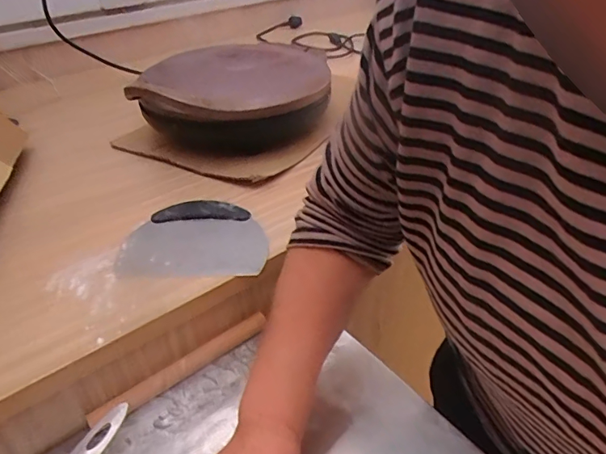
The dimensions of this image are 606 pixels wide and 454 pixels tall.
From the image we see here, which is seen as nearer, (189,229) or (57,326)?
(57,326)

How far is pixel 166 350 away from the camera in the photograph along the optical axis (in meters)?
0.470

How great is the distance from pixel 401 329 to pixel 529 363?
0.610 meters

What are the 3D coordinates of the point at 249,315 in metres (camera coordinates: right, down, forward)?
(-0.062, 0.102, 0.537)

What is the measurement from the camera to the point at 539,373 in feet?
0.871

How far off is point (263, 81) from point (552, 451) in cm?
54.6

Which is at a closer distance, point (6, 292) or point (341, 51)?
point (6, 292)

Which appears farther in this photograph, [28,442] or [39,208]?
[39,208]

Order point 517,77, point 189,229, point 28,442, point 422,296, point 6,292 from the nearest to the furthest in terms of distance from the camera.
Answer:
1. point 517,77
2. point 28,442
3. point 6,292
4. point 189,229
5. point 422,296

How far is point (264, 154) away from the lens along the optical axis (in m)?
0.661

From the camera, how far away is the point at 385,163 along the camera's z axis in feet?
1.106

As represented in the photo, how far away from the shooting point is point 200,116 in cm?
60.1

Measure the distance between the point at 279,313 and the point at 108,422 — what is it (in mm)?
157

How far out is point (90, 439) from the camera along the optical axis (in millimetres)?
349

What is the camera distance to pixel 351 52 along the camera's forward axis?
3.545ft

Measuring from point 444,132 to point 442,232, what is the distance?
6.3 cm

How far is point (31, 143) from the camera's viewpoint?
713 mm

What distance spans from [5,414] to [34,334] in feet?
0.225

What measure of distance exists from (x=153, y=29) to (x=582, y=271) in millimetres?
1124

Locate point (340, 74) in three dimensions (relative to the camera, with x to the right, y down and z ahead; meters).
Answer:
(0.084, -0.341, 1.044)

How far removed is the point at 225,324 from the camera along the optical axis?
0.518m

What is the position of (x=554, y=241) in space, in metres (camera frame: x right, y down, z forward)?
(0.130, 0.008, 0.242)

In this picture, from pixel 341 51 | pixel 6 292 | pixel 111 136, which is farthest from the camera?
pixel 341 51
